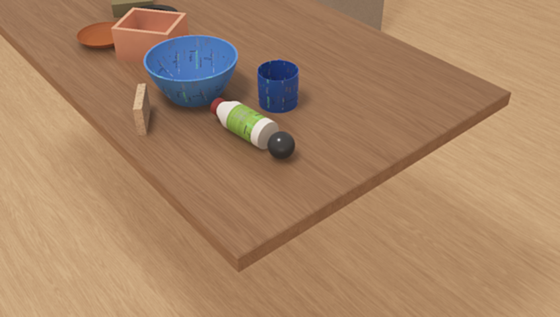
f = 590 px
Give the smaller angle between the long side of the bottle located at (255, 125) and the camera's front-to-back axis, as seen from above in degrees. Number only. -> 46
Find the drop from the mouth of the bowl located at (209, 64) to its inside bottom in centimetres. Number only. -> 7
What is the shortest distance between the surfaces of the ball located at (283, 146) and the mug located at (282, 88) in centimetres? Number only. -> 10
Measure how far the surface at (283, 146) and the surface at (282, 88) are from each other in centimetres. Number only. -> 14
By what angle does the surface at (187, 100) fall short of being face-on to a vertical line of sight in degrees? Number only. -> 60
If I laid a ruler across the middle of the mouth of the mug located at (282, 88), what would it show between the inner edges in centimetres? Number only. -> 7
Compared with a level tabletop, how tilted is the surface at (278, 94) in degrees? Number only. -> 90
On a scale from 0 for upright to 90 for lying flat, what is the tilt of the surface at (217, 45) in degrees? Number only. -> 16
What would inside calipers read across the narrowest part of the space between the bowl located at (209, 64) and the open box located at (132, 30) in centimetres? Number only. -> 3
